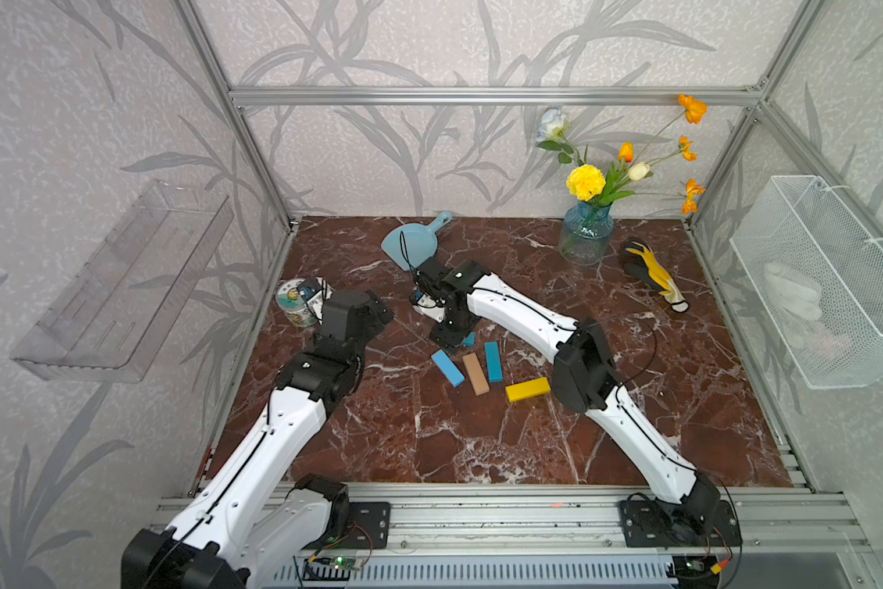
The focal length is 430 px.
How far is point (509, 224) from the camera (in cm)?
123.0
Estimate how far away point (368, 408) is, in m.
0.892
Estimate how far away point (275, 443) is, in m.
0.480
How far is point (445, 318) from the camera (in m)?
0.837
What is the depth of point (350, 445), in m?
0.847
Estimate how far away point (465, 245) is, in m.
1.177
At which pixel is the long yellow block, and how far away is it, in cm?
(516, 391), 91.1 cm
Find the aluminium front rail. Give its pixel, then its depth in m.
(505, 520), 0.767 m
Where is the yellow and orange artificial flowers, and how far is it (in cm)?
(597, 174), 88.7 cm
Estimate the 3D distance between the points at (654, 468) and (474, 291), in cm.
38.3
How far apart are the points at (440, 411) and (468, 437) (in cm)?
7.8
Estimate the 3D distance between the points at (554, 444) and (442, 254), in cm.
54.7
